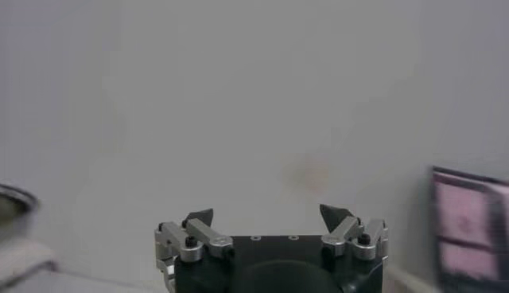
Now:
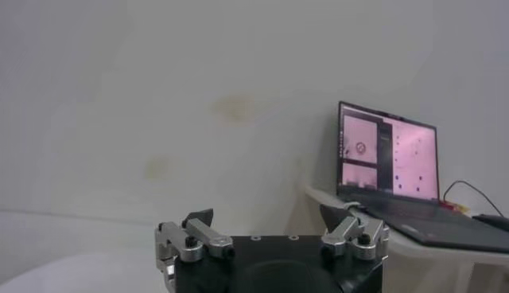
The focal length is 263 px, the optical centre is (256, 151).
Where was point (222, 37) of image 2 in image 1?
[295, 103]
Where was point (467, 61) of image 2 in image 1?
out of view
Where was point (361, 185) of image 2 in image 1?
[473, 274]
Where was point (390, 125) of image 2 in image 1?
[504, 194]
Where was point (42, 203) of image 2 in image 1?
[117, 271]
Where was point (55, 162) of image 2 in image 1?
[132, 230]
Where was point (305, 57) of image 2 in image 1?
[386, 118]
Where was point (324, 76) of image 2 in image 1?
[409, 137]
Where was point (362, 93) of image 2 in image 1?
[458, 155]
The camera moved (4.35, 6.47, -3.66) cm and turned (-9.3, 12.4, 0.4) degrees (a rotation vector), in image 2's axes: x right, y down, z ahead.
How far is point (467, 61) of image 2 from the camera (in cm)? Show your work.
In image 1: out of view, so can't triangulate
Estimated depth: about 88.8 cm
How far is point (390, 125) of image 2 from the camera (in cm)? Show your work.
In image 1: (504, 194)
Lens distortion: small
With the camera's turn undone = (504, 194) rotated by (9.3, -12.4, -0.4) degrees = (412, 146)
Parallax in x = 412 - 390 = 22 px
Pixels from centre = 412 - 256 = 156 px
Depth = (focal length * move right - pixels from centre * move ahead) / parallax = (263 * 4.35 - 156 * (-3.66)) / 22 = (1144.05 - (-570.96)) / 22 = 1715.01 / 22 = 78.0 cm
